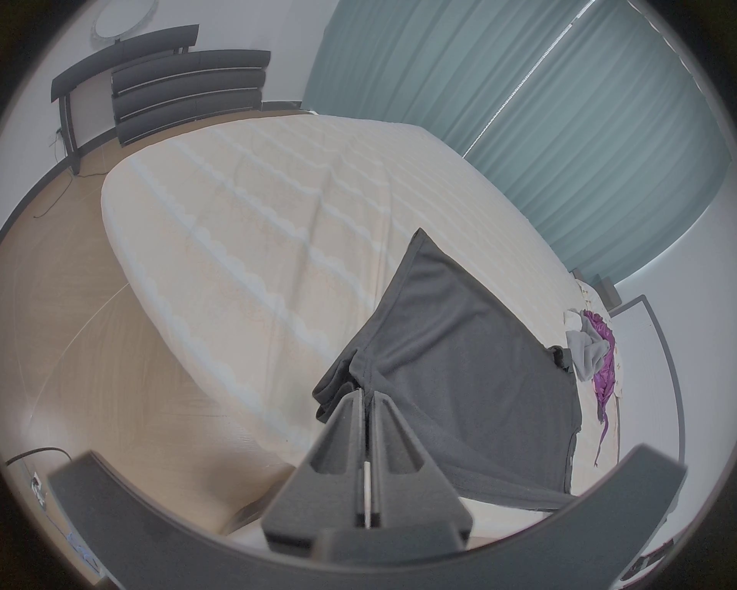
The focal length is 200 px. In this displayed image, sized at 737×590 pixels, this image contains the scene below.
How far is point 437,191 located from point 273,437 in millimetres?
574

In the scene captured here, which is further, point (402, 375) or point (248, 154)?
point (248, 154)

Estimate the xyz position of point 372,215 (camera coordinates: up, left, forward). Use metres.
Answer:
(0.122, -0.007, 0.293)

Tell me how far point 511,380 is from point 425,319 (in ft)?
0.59

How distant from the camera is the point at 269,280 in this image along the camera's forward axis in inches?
7.04

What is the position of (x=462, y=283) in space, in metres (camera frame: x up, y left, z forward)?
(0.019, -0.153, 0.304)

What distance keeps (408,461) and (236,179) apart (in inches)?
13.08

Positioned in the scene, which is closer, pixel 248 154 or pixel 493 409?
pixel 493 409

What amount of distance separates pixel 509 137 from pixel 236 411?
5.883 ft

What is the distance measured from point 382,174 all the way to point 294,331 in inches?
14.50

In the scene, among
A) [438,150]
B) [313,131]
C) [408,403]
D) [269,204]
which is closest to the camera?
[408,403]

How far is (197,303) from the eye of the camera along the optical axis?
0.14m

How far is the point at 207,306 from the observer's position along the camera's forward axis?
0.469ft

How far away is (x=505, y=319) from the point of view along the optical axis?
0.32 meters

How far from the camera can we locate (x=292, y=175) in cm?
27.1

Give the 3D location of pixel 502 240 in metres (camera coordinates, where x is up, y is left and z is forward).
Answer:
(0.163, -0.403, 0.516)

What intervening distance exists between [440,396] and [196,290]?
0.845 feet

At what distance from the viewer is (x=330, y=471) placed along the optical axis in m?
0.05

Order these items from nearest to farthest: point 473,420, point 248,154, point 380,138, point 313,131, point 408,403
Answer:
1. point 408,403
2. point 473,420
3. point 248,154
4. point 313,131
5. point 380,138

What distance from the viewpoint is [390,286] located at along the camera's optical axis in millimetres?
238

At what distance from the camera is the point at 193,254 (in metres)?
0.15

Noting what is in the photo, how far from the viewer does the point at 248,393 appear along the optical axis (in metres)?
0.13
